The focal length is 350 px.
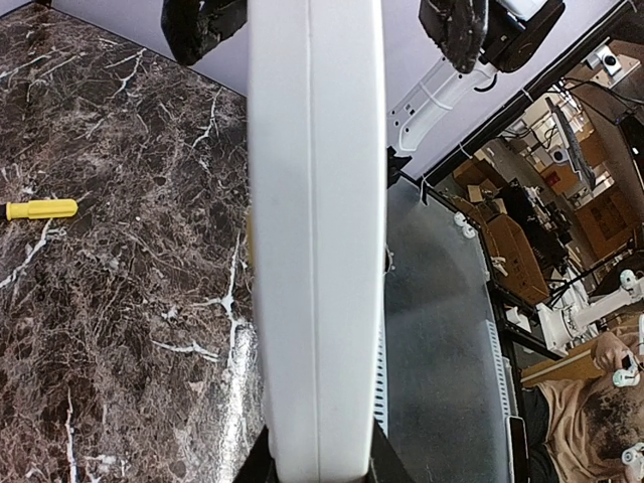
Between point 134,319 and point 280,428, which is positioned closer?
point 280,428

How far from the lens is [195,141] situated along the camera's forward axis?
1.570 ft

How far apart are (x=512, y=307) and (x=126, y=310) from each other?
0.848 m

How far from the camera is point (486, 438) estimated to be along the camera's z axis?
0.493 m

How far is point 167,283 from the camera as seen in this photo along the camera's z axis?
345 millimetres

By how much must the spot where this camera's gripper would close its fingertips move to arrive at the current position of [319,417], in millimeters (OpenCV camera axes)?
(-1, -23, -37)

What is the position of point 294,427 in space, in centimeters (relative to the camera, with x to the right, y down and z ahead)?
(-0.3, 3.3, 5.6)

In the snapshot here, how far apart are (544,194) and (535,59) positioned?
4.291 metres

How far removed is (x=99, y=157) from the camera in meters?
0.367

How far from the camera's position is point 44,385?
0.715ft

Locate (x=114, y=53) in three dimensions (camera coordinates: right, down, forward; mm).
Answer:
(-348, -330, 472)

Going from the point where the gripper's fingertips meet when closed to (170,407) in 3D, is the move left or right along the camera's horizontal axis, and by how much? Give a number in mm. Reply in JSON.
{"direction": "left", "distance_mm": 136}

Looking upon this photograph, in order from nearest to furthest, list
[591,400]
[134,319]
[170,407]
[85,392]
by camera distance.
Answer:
[85,392], [170,407], [134,319], [591,400]

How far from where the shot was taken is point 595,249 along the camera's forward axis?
3624mm

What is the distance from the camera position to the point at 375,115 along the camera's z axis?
0.047 metres

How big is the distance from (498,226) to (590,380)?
61.98 inches

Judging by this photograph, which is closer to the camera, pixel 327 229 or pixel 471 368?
pixel 327 229

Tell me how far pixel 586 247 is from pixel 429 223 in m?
4.579

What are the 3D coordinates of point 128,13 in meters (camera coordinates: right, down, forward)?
(-0.380, -0.471, 0.530)

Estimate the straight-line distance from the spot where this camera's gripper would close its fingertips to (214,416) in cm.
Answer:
25.5

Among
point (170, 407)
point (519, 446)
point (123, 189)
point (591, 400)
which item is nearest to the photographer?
point (170, 407)

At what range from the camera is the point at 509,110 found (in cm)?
64.0

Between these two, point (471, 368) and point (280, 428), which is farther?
point (471, 368)

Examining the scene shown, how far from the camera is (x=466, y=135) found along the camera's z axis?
2.357 ft

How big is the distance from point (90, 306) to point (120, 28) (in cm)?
61.0

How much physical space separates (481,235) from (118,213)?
0.922 meters

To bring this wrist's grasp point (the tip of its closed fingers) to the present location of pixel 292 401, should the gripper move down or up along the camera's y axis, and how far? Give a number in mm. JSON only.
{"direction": "up", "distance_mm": 27}
